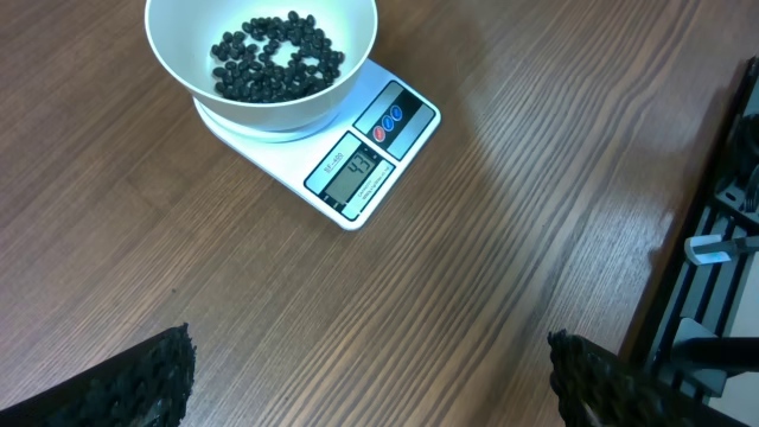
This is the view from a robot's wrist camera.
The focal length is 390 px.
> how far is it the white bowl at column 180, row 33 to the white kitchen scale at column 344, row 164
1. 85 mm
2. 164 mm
2. 164 mm
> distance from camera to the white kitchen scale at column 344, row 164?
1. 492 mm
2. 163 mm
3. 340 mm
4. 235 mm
3. 340 mm
